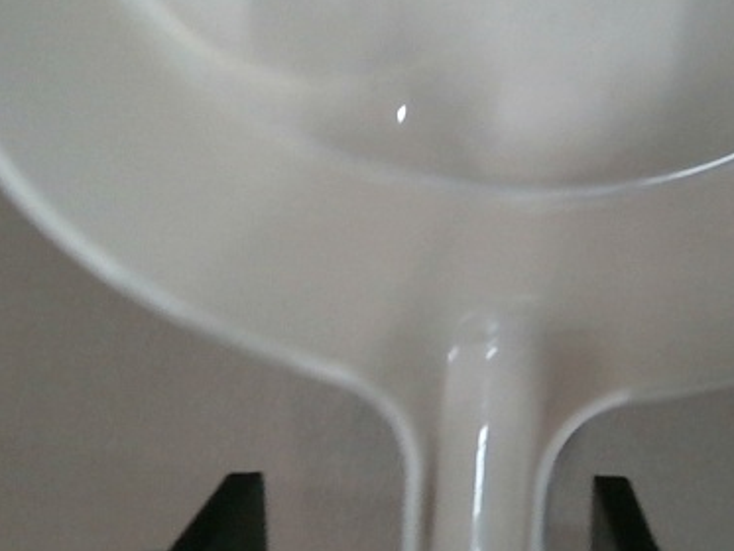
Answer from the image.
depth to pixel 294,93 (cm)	19.2
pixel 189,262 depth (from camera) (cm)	17.3
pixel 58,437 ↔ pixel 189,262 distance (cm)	12.4
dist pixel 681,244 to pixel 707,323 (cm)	2.1
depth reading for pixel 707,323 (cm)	18.1
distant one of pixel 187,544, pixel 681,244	pixel 681,244
